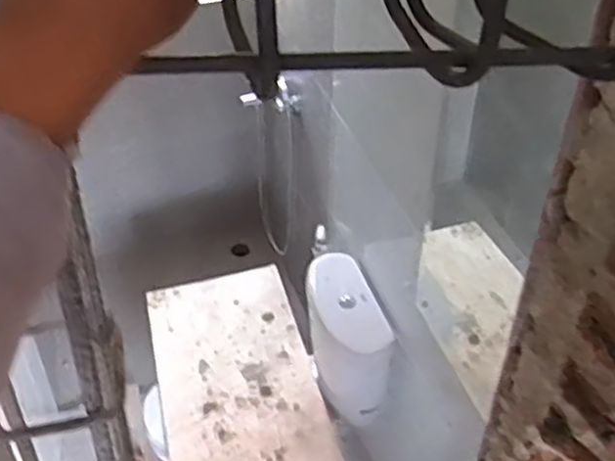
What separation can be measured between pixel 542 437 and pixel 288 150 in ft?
6.469

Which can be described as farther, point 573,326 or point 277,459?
point 277,459

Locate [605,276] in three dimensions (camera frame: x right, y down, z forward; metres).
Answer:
(0.223, 0.031, 0.590)

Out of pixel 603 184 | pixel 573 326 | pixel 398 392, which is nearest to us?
pixel 603 184

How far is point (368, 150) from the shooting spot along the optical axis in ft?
5.992

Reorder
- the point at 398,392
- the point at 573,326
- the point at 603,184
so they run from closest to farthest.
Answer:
the point at 603,184
the point at 573,326
the point at 398,392

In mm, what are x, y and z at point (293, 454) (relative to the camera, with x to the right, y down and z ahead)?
(-50, 605, 2103)

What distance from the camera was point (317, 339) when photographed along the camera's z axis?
221.2cm

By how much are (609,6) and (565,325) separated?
276mm

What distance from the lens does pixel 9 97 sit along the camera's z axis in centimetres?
21.3

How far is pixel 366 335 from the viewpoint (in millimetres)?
2060

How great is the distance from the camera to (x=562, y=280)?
0.650 m

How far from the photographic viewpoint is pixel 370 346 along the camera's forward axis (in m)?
2.045

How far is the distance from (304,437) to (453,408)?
1.477 feet

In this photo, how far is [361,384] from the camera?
2140 mm

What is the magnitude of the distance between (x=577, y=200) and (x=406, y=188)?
1.190 metres

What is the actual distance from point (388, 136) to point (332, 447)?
0.936m

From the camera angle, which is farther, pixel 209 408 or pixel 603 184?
pixel 209 408

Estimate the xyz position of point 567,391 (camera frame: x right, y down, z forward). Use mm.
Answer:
(220, 134, 681)

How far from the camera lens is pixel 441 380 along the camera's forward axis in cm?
192.9

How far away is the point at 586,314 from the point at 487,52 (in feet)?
1.281

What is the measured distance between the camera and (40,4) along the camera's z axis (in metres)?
0.218
